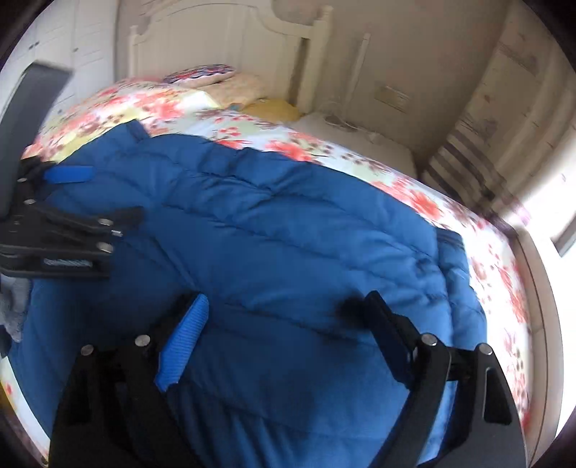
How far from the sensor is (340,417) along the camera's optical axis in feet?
0.246

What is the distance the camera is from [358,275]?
0.428 feet

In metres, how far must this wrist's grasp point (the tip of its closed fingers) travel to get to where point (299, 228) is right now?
0.048

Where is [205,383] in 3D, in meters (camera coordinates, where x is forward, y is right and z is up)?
(0.082, -0.038, -0.068)

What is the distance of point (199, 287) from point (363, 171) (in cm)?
29.7

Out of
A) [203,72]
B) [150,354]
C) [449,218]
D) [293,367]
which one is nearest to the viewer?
[150,354]

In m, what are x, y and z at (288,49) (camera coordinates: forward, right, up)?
(0.757, 0.004, 0.862)

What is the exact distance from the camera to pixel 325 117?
886mm

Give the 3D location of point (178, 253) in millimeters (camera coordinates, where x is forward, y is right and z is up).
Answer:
(125, -67, -10)

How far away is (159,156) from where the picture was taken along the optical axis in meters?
0.186

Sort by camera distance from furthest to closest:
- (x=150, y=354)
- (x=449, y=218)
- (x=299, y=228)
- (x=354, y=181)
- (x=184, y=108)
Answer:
1. (x=184, y=108)
2. (x=449, y=218)
3. (x=354, y=181)
4. (x=299, y=228)
5. (x=150, y=354)

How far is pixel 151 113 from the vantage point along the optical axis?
0.330m

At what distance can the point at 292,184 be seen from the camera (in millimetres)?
175

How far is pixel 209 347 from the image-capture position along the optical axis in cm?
9.3

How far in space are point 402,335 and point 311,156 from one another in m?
0.296

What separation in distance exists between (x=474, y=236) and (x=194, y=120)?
55.5 cm

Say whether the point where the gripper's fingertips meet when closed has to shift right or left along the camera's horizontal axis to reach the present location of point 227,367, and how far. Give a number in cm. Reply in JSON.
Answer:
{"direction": "left", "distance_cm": 2.9}

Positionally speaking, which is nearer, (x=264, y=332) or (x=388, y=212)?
(x=264, y=332)

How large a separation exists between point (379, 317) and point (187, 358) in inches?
3.48

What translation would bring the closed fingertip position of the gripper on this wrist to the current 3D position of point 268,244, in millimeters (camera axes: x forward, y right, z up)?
(8, -13, 31)

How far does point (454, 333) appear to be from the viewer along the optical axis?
0.401ft

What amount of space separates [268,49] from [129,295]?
1150 millimetres

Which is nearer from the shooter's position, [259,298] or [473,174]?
[259,298]

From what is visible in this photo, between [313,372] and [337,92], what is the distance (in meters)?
1.074

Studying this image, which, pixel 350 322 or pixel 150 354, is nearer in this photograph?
pixel 150 354

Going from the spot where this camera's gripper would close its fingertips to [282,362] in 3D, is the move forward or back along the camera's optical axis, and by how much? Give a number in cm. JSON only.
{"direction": "back", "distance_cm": 3.7}

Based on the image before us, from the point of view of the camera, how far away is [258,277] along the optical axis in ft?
0.393
